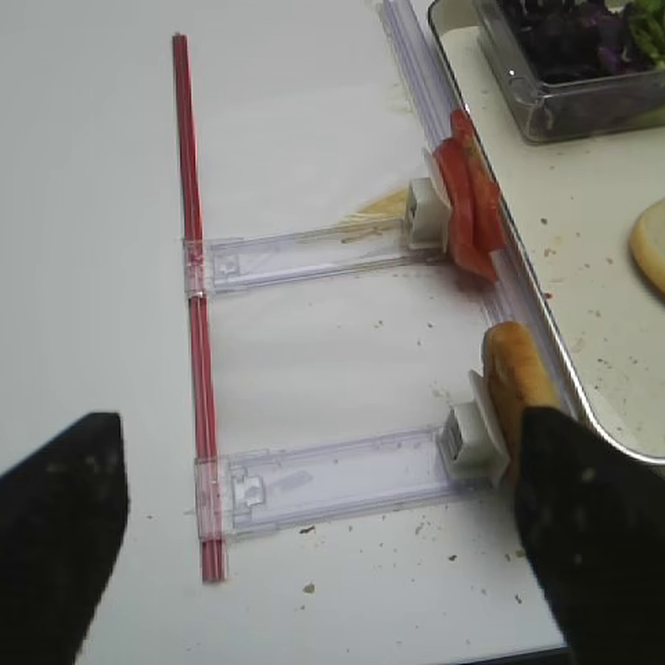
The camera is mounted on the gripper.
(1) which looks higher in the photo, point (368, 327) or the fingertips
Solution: point (368, 327)
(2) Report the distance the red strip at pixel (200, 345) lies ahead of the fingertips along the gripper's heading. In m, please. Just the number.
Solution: 0.232
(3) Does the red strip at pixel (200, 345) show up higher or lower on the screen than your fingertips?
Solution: higher
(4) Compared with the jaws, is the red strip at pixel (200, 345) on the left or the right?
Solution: left
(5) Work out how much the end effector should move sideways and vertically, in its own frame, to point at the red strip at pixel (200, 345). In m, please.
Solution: left 0.062, down 0.087
